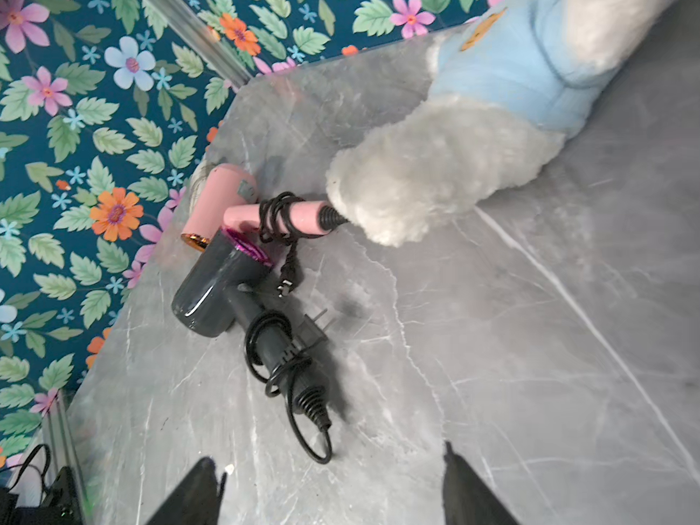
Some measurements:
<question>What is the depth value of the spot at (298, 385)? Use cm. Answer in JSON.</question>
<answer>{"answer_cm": 30.2}</answer>
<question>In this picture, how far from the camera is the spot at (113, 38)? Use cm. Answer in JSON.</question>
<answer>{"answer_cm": 65.4}</answer>
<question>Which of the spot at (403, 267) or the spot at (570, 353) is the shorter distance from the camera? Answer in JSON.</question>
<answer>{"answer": "spot at (570, 353)"}</answer>
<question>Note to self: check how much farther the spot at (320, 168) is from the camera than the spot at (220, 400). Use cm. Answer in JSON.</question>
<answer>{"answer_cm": 7.8}</answer>
